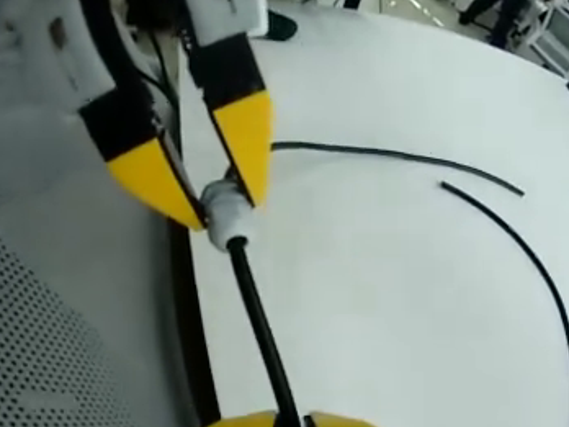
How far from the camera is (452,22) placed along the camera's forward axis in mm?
3125

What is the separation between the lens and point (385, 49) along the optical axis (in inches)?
18.87

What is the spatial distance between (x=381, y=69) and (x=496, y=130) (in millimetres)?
184

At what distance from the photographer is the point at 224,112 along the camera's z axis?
4.33 inches

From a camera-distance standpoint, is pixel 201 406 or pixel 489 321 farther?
pixel 489 321

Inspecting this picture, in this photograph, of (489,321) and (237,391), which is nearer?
(237,391)

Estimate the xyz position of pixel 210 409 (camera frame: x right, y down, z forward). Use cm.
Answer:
(-4.9, 12.3, 19.0)

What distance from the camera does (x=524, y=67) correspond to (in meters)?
0.656

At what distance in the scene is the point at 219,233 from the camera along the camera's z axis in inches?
4.88

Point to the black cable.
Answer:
(259, 323)

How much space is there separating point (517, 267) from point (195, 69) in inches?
13.08

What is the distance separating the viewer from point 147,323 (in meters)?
0.209

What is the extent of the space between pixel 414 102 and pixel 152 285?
367mm

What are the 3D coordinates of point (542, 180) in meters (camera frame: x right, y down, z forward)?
(0.354, -0.059, 0.382)

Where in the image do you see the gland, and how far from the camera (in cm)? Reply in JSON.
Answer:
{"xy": [224, 210], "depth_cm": 12.7}

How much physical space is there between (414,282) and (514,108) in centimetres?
44.6

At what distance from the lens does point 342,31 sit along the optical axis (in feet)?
1.599

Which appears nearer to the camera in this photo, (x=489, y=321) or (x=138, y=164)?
(x=138, y=164)

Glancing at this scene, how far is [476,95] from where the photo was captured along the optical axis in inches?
18.36
